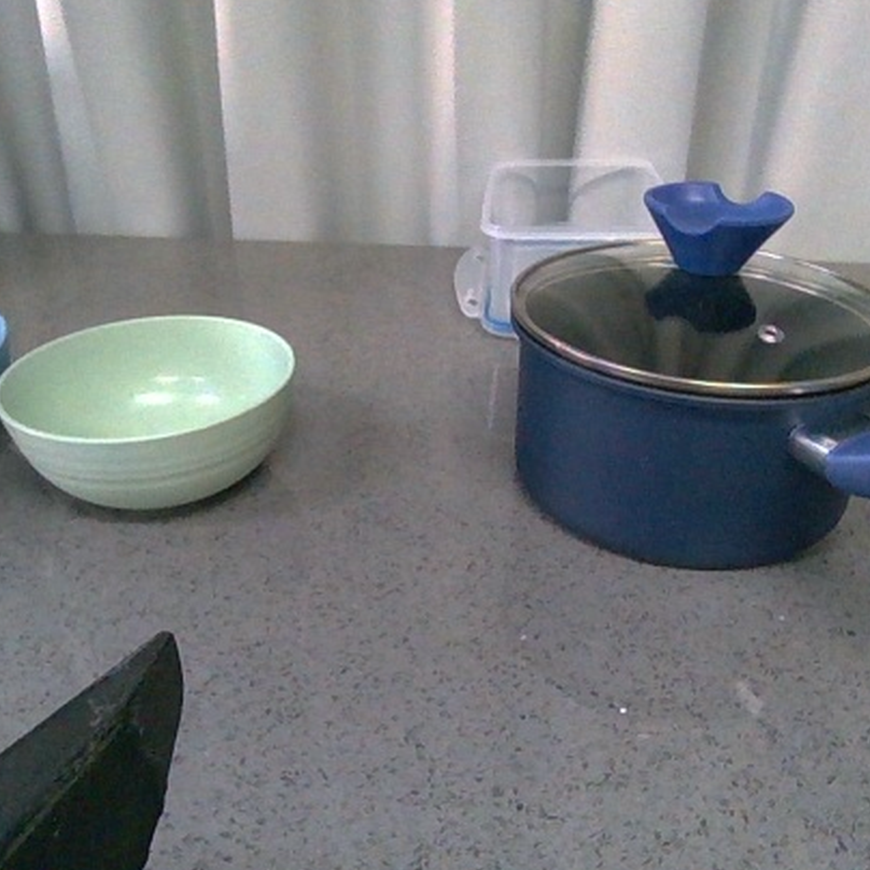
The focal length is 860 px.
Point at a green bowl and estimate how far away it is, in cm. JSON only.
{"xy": [145, 399], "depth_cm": 45.7}
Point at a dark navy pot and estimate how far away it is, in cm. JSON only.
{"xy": [705, 433], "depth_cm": 32.7}
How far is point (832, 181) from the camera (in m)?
0.71
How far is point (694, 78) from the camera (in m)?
0.67
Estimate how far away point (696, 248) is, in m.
0.36
